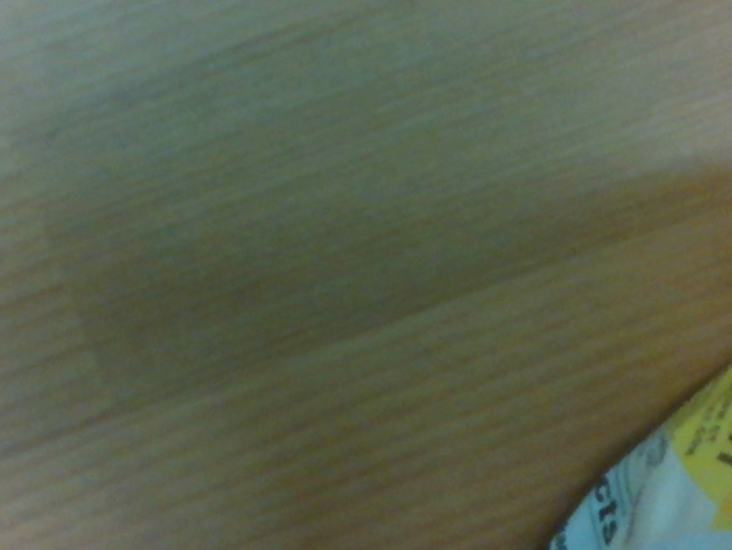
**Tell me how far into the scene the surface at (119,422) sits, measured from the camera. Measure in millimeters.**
Approx. 158 millimeters

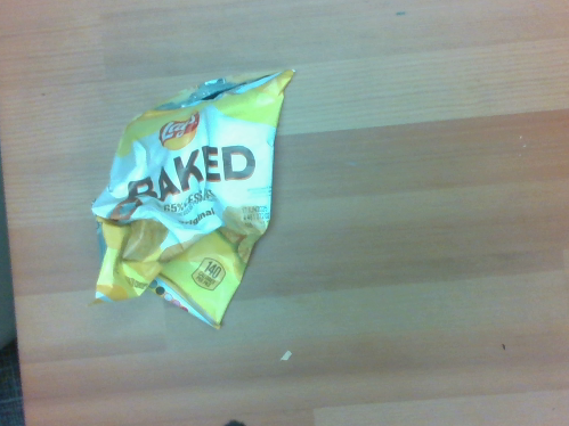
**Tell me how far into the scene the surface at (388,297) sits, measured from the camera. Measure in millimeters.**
Approx. 425 millimeters

